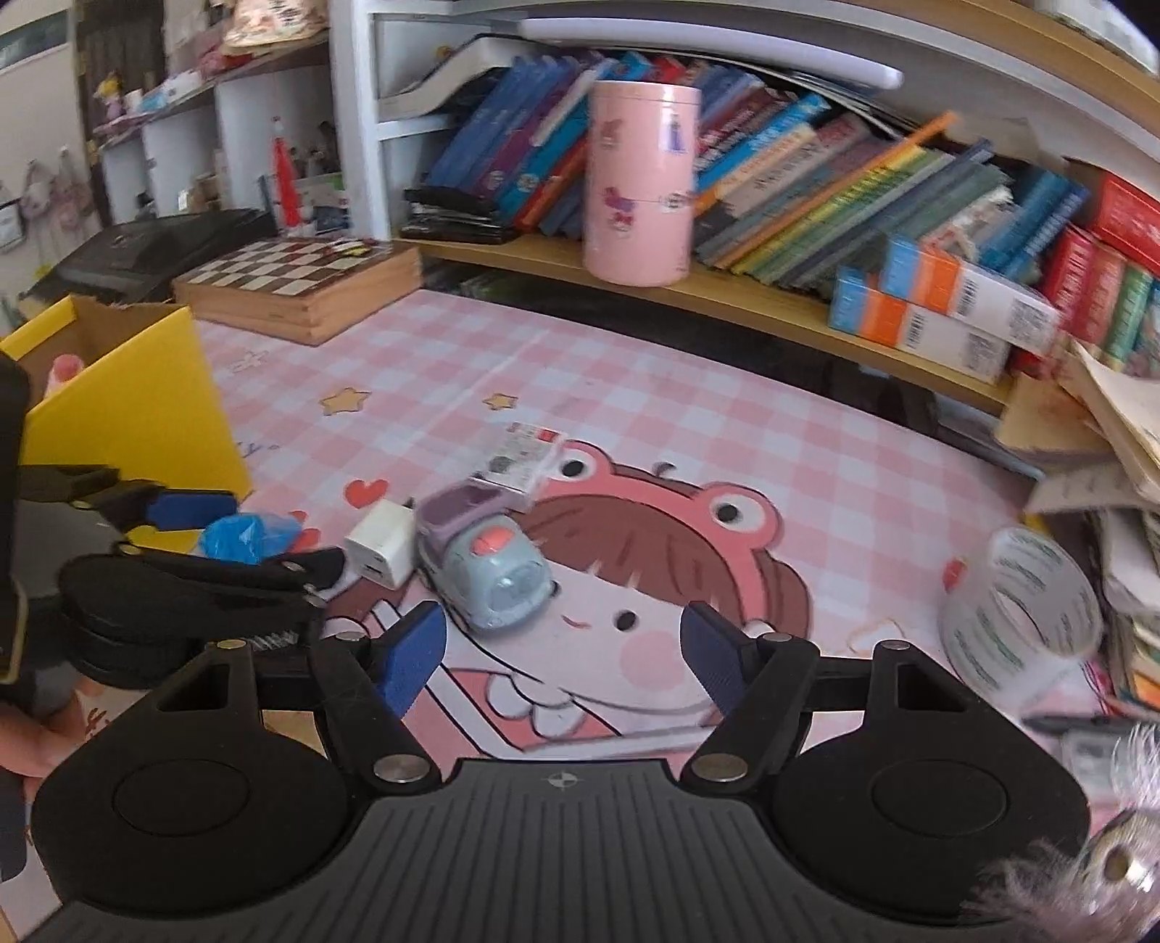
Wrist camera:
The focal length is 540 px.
What is the larger object in real life, the pink canister or the small white box seen at x=380, y=545?
pink canister

To move the pink canister seen at x=642, y=125 onto the spot where the small white box seen at x=380, y=545 is, which way and how far in camera left/right, up/down and forward/back? [inches] Roughly is fine.
5 left, then 11 down, then 4 back

